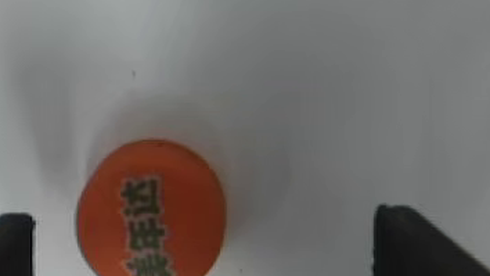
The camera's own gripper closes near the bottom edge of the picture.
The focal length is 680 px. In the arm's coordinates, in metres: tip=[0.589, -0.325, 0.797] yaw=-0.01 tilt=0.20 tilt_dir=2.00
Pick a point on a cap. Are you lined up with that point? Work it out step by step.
Cap: at (151, 217)
Going straight down, the gripper lands at: (206, 258)
Error right in the image ≈ -0.009 m
Error up in the image ≈ 0.009 m
Image right, in the arm's axes = (cos(yaw), sin(yaw)) = (cos(-0.01), sin(-0.01)) = (1.000, -0.010)
Image up, in the arm's axes = (-sin(yaw), cos(yaw)) = (0.010, 1.000)
Move = error right × image right + error up × image up = -0.009 × (1.000, -0.010) + 0.009 × (0.010, 1.000) = (-0.009, 0.009) m
Target = tip + move = (0.589, -0.325) + (-0.009, 0.009) = (0.580, -0.316) m
Length of the move = √((-0.009)² + 0.009²) = 0.013 m
Lined up (within 0.02 m)? 0.013 < 0.02, so yes
